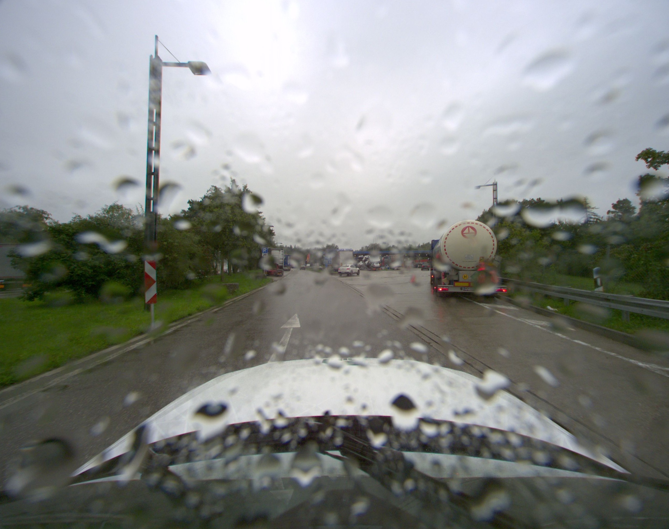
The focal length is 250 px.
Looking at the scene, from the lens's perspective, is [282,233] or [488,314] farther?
[282,233]

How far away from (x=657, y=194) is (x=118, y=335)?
654 inches

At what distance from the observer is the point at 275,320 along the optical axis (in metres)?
7.02

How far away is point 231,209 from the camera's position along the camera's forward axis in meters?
19.8

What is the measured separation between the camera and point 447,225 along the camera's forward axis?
33.6ft

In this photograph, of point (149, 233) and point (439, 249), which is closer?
point (439, 249)

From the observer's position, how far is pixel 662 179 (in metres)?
7.87

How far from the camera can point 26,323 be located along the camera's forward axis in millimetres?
6801

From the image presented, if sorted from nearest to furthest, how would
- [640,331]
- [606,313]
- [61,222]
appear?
[640,331] < [606,313] < [61,222]

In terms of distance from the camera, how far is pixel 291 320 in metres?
7.03

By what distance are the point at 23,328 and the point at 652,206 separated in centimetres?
2057

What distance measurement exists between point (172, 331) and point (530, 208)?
52172mm

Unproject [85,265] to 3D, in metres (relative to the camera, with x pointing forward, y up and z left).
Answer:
(9.73, -0.11, 9.87)

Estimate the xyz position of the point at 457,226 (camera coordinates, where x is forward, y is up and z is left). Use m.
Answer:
(10.14, 1.47, -4.79)

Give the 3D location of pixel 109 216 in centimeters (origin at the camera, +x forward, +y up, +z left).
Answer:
(1159, 214, 1062)

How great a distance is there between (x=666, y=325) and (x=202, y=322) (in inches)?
398

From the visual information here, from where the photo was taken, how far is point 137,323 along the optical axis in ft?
19.3

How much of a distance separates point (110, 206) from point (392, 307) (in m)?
13.8

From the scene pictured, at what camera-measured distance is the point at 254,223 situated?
1947 centimetres

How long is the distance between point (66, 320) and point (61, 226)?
6.64 metres

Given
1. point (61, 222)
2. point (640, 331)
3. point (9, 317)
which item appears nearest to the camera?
point (640, 331)

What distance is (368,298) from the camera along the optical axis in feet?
37.4
